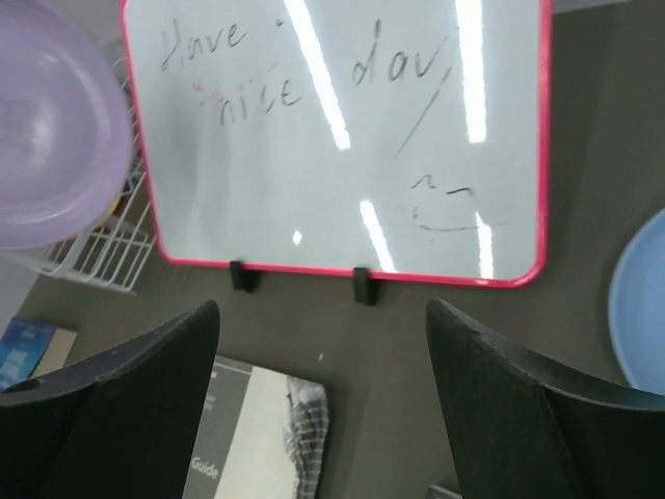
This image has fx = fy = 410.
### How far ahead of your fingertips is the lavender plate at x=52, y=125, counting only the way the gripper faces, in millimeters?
199

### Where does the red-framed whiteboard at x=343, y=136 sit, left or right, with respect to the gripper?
right

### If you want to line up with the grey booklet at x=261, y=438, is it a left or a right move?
left

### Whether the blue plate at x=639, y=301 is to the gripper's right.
yes

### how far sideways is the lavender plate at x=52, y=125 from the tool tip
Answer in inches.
8.5 to the left

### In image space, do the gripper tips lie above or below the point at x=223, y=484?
above

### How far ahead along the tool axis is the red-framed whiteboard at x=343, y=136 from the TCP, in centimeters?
21.0

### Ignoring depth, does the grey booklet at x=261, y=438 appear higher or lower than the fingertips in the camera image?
lower

